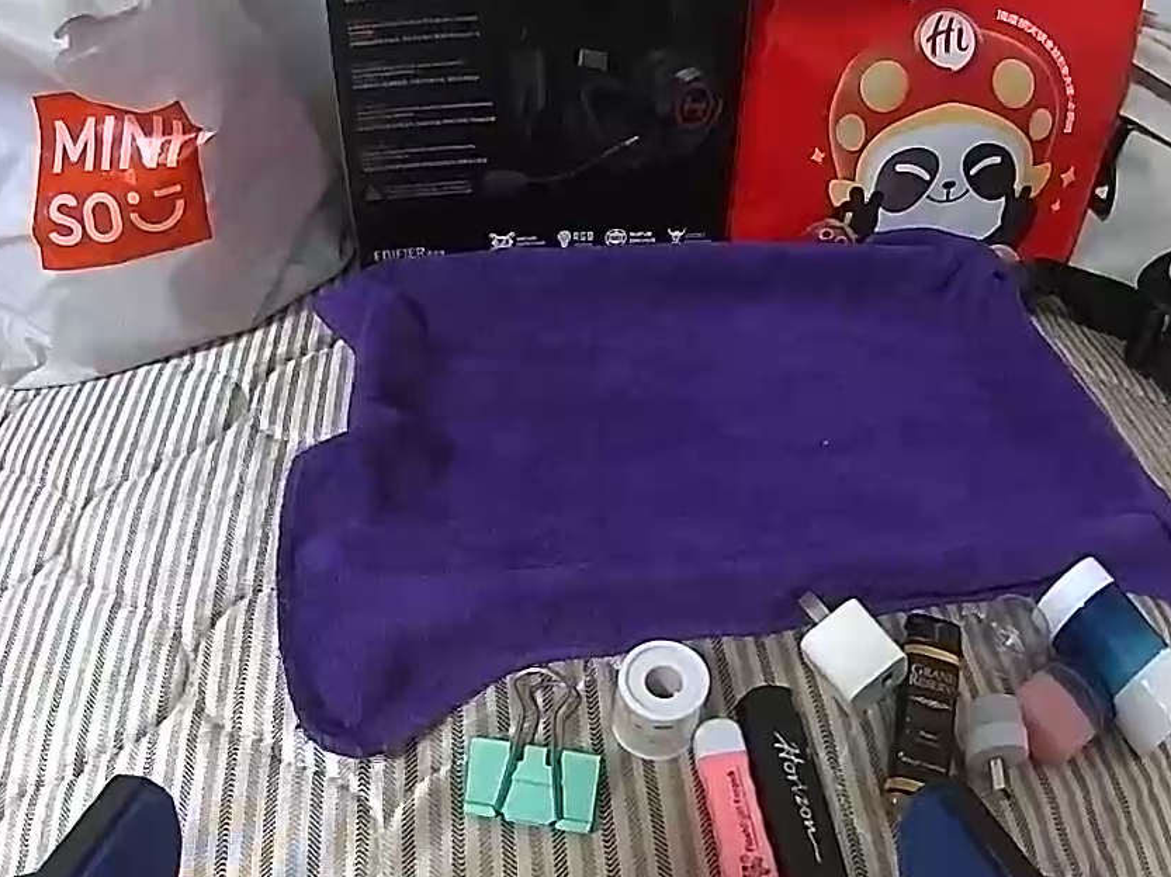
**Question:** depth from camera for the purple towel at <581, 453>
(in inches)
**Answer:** approximately 14 inches

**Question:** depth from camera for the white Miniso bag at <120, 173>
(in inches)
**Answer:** approximately 13 inches

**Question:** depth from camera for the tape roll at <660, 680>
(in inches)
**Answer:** approximately 11 inches

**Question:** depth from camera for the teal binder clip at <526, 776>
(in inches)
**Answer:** approximately 10 inches

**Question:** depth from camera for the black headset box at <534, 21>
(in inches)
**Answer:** approximately 14 inches

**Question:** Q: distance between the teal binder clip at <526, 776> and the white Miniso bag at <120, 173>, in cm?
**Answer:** approximately 30 centimetres

